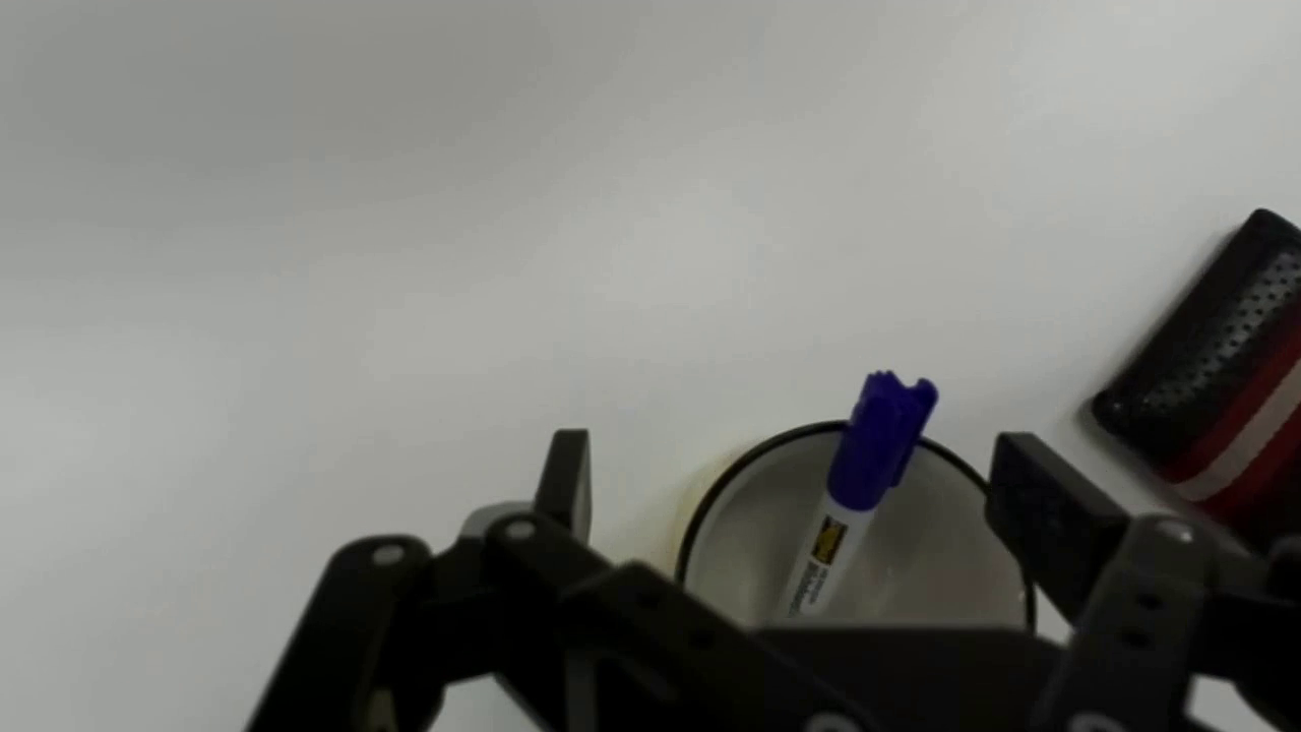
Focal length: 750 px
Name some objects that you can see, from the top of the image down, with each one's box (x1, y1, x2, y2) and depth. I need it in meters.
1. black and red case: [1092, 209, 1301, 548]; 0.267 m
2. blue marker: [777, 372, 938, 617]; 0.180 m
3. white cup: [671, 421, 1035, 631]; 0.227 m

